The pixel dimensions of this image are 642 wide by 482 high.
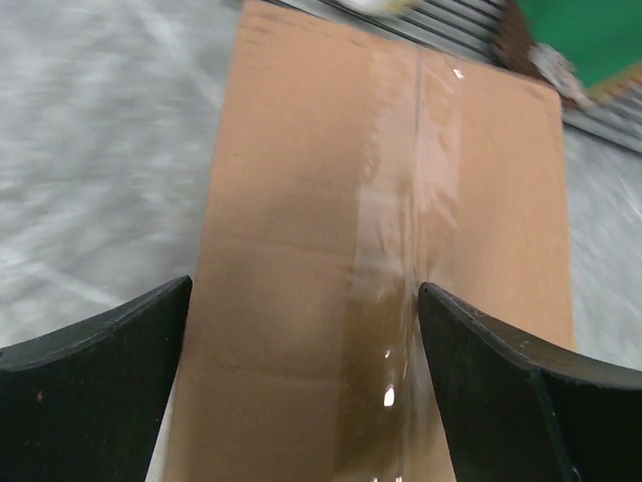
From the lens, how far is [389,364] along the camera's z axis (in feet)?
0.464

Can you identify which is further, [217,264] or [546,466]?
[217,264]

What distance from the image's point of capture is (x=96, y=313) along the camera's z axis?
214 mm

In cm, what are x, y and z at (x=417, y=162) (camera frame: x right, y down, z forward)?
(4.1, -3.4, 16.3)

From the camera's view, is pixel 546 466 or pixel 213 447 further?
pixel 213 447

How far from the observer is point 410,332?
0.147 m

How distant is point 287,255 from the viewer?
0.140 meters

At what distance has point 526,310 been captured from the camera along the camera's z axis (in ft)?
0.526

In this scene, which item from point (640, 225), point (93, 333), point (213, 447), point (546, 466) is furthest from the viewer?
point (640, 225)

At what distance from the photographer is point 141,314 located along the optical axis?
109mm

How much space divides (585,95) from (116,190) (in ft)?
1.112

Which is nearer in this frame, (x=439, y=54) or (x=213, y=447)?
(x=213, y=447)

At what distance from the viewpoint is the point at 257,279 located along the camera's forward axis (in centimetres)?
13.6

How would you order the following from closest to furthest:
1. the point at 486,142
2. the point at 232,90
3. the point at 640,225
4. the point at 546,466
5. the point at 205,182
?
1. the point at 546,466
2. the point at 232,90
3. the point at 486,142
4. the point at 205,182
5. the point at 640,225

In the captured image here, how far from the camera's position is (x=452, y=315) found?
0.112 meters

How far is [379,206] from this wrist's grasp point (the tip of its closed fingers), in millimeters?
44

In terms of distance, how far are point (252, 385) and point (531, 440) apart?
8.3cm

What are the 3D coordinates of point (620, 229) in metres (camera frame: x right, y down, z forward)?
(0.257, -0.012, 0.332)

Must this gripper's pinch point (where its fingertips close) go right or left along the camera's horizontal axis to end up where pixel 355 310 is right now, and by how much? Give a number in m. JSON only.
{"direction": "right", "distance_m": 0.019}

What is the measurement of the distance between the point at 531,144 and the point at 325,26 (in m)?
0.107

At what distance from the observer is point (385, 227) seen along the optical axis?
0.501 ft

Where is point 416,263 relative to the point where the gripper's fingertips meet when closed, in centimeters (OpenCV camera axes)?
(4.4, -1.0, 0.4)

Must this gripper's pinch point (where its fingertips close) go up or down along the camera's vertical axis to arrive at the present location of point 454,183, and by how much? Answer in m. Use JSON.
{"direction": "up", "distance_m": 0.043}

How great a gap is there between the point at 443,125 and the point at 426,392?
0.111 metres

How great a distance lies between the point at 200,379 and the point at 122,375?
0.095 ft

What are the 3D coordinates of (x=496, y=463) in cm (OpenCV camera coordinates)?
(3.8, 4.7, 8.4)

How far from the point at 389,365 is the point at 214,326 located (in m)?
0.063
